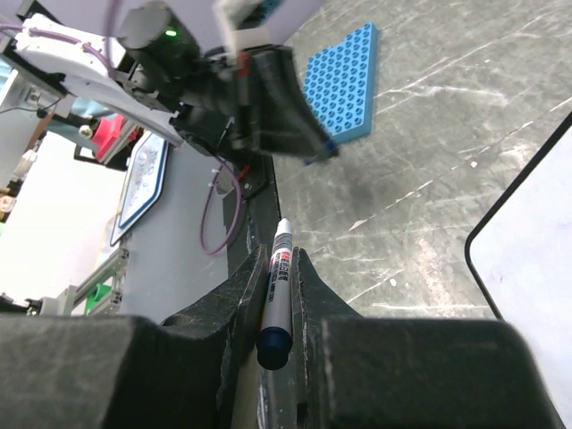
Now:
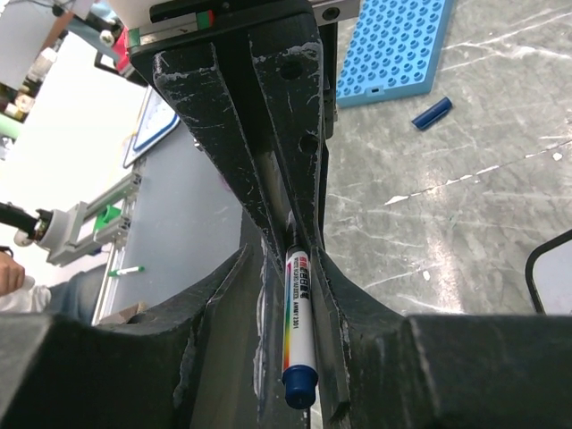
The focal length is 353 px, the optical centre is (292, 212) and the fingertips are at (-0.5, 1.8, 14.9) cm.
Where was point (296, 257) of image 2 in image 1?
[279, 252]
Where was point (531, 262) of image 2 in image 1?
[467, 249]
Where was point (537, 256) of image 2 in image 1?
[470, 243]
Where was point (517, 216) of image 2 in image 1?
[454, 217]
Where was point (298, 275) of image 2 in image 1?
[278, 264]
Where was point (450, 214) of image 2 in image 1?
[403, 226]
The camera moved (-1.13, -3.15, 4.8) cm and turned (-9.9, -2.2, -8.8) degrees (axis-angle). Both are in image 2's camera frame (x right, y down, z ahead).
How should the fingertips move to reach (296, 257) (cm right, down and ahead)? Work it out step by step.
Same point in image 1: (279, 252)
Lens distortion: small
Corrected for the turn = (279, 252) rotated by (9.9, 2.2, 8.8) degrees = (291, 190)
Disparity in y = 190 − 257 = -67 px
Pixels from centre = 190 − 212 = -22 px
Depth = (focal length × move down − pixels from centre × move ahead) ÷ disparity = (353 × (-3.15) − (-22) × 4.8) ÷ (-67) = (-1111.95 − (-105.6)) ÷ (-67) = -1006.35 ÷ (-67) = 15.0 cm
Right of the camera = (x − centre x) × depth ÷ focal length = (296 − 292) × 15.0 ÷ 353 = 0.2 cm
Down from the camera = (y − centre y) × depth ÷ focal length = (257 − 212) × 15.0 ÷ 353 = 1.9 cm
Offset = (right, down, depth) − fingertips = (0.2, 1.9, 15.0) − (-0.5, 1.8, 14.9) = (0.7, 0.1, 0.1) cm
Between the fingers? yes
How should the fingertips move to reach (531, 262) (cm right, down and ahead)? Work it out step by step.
Same point in image 1: (467, 249)
Lens distortion: small
Corrected for the turn = (467, 249) rotated by (9.9, 2.2, 8.8) degrees = (479, 216)
Disparity in x = 479 − 531 = -52 px
Pixels from centre = 479 − 292 = 187 px
Depth = (focal length × move right − pixels from centre × move ahead) ÷ disparity = (353 × (-1.13) − 187 × 4.8) ÷ (-52) = (-398.89 − 897.6) ÷ (-52) = -1296.49 ÷ (-52) = 24.9 cm
Right of the camera ≈ 17.0 cm
Down from the camera ≈ 3.6 cm
Offset = (right, down, depth) − fingertips = (17.0, 3.6, 24.9) − (-0.5, 1.8, 14.9) = (17.5, 1.8, 10.0) cm
Between the fingers? no
